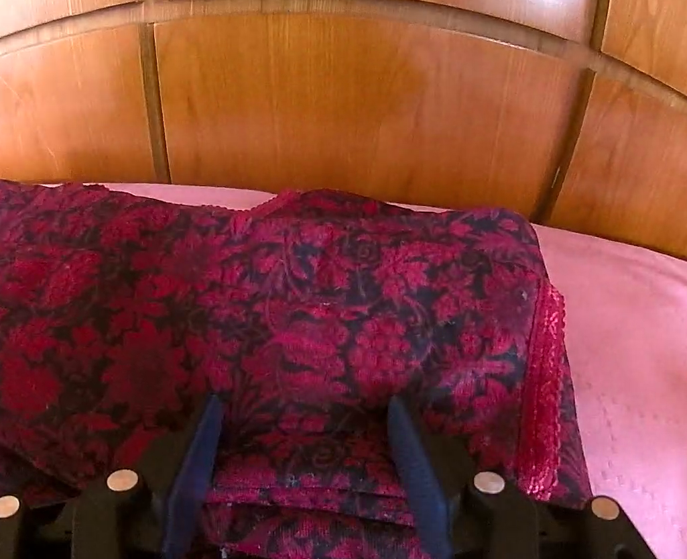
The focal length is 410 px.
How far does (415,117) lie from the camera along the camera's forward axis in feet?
1.14

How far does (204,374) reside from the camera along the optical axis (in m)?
0.12

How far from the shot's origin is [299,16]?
29.2 centimetres

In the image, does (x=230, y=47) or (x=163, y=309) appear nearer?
(x=163, y=309)

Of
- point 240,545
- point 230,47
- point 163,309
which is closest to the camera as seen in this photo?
point 240,545

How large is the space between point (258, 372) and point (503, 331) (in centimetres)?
8.2

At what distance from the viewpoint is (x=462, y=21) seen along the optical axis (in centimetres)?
29.2

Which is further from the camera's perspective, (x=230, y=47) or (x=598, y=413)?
(x=230, y=47)

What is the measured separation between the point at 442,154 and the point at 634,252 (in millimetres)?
207

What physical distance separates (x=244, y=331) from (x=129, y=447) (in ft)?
0.17

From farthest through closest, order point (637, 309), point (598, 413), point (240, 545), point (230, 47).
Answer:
point (230, 47) → point (637, 309) → point (598, 413) → point (240, 545)

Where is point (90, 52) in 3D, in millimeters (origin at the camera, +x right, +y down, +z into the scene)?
(-233, -222, 296)

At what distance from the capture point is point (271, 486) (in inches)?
3.90

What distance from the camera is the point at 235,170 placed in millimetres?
376

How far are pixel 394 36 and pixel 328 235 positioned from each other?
0.24m

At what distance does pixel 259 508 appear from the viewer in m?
0.10

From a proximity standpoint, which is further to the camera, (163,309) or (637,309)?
(637,309)

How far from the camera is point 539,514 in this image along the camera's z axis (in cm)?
6.8

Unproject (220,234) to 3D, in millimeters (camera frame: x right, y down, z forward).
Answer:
(-48, -18, 158)

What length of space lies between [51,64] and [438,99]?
0.38 meters

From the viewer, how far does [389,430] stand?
11.1 cm

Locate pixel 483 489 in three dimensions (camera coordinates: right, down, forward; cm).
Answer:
(2.9, 4.1, 7.2)

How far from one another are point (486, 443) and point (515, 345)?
0.04 meters
